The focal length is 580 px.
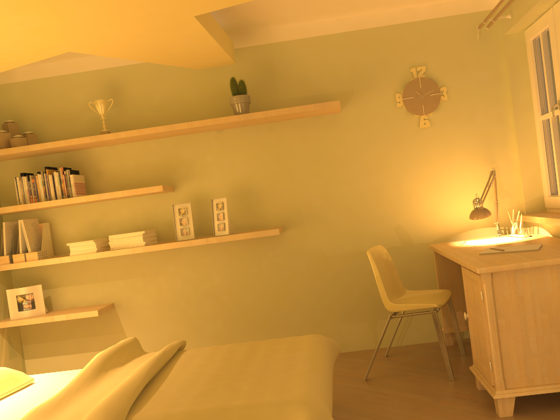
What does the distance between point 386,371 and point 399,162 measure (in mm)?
1472

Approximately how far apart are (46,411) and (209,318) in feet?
6.69

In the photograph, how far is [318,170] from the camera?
421 cm

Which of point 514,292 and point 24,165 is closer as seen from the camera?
point 514,292

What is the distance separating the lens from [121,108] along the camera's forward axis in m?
4.34

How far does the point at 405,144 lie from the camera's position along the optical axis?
4.15 metres

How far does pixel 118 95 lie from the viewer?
433cm

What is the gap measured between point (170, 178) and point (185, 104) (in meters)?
0.56

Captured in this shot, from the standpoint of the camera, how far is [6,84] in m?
4.41

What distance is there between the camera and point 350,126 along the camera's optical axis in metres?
4.18

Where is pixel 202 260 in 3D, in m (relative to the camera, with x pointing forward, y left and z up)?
(4.30, 0.57, -0.37)

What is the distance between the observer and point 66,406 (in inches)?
94.0

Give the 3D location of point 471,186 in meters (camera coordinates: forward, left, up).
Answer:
(4.11, -1.37, 0.17)

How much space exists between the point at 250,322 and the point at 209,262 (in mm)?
540

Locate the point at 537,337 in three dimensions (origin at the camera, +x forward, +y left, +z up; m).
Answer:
(2.68, -1.21, -0.60)

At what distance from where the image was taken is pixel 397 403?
3.04m

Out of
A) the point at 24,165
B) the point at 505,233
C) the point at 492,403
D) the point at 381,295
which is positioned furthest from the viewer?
the point at 24,165

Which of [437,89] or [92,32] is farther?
[437,89]

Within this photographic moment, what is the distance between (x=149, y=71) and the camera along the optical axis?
4.31 m

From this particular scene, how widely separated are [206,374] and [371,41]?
2683 millimetres

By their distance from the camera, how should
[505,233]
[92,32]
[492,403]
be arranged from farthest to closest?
[505,233] → [92,32] → [492,403]

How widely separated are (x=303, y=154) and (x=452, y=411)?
2.08 metres

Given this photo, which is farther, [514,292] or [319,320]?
[319,320]
